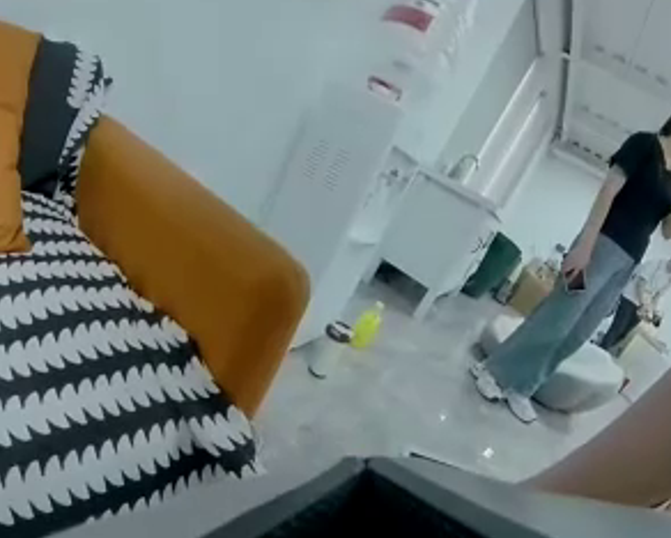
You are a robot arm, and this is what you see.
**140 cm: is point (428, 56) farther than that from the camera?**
No.

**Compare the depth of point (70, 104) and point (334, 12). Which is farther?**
My answer is point (334, 12).

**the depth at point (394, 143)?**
The camera is 105.8 cm from point (394, 143).

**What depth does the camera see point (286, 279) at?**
Looks like 39.8 cm.

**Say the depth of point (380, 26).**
Somewhere near 102.8 cm.

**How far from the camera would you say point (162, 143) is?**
I'd say 75.9 cm.

